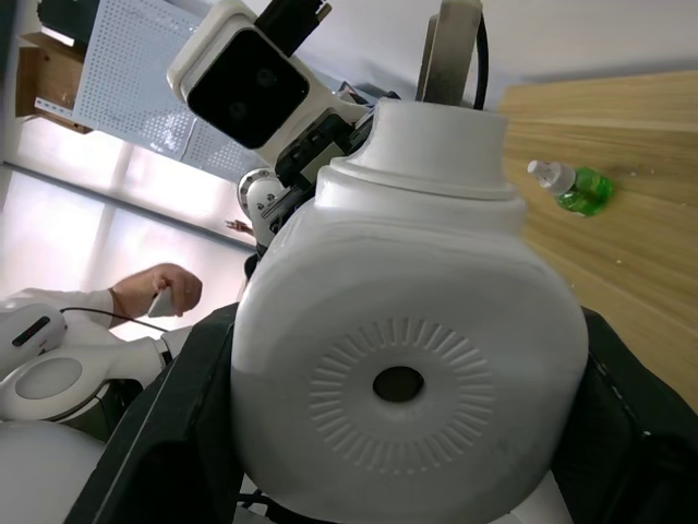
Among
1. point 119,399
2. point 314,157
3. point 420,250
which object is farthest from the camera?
point 119,399

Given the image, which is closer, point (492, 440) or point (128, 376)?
point (492, 440)

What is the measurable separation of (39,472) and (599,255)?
0.408 m

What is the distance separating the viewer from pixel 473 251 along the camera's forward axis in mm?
62

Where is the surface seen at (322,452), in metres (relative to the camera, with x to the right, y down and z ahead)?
(-0.005, 0.032, 0.072)

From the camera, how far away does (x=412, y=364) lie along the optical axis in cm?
6.8

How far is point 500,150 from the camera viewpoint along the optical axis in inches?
2.71

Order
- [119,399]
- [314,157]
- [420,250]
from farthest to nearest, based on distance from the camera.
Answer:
1. [119,399]
2. [314,157]
3. [420,250]

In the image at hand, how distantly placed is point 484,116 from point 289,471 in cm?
6.6

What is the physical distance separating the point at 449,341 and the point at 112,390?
0.325m

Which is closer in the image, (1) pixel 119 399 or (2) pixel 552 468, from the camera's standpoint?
(2) pixel 552 468

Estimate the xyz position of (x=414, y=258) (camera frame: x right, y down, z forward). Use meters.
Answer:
(0.009, -0.001, 0.061)

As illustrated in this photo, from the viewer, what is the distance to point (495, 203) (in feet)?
0.217

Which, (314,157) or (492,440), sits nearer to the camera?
(492,440)

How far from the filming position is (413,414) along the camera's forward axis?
0.233ft

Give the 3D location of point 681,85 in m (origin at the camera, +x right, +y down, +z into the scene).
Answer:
(0.269, -0.145, 0.343)

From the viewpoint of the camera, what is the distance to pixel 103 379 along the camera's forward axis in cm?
31.7

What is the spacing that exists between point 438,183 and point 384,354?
28 millimetres

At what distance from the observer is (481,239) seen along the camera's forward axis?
2.52 inches

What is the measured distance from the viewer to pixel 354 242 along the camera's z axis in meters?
0.062

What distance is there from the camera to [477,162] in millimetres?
66

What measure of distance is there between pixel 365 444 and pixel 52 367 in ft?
1.120
